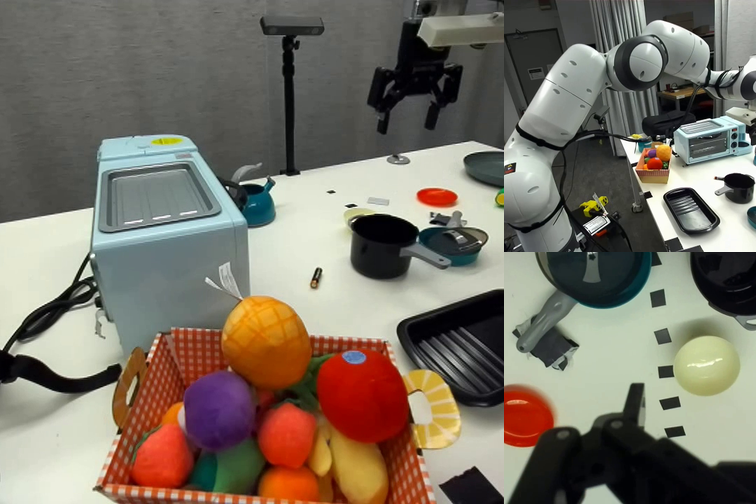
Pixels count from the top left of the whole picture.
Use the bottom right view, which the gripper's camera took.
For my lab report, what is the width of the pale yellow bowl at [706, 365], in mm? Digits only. 83
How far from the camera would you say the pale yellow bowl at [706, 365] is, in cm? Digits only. 39.2
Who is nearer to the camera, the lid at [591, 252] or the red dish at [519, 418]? lid
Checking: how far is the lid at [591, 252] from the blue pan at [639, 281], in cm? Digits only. 6.0
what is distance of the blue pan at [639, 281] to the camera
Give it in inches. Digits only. 13.8
